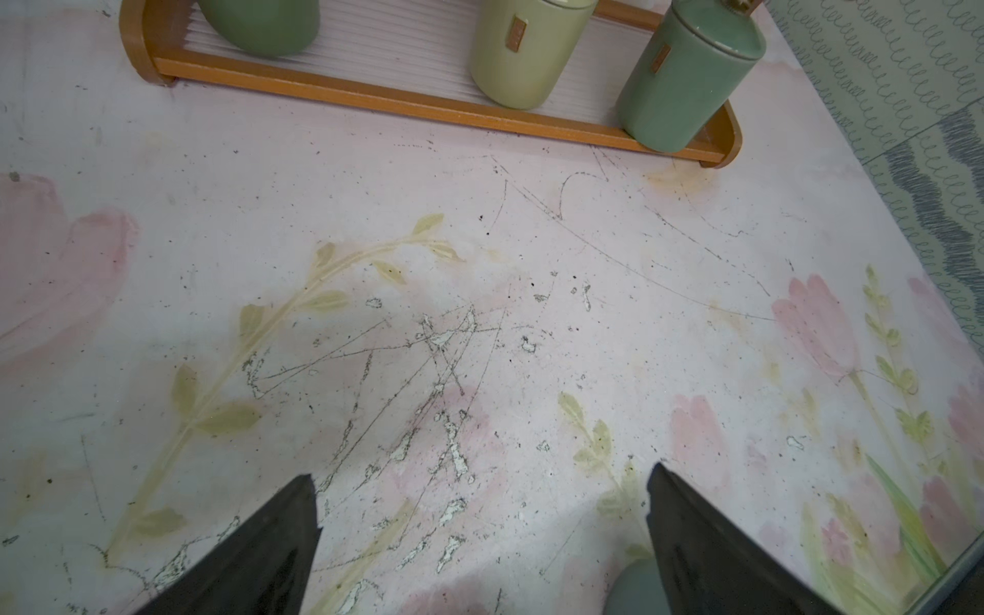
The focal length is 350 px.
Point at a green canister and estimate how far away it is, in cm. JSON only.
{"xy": [705, 47], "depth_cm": 24.8}
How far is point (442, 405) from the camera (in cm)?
22.2
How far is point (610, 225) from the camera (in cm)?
31.1
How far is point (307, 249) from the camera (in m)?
0.23
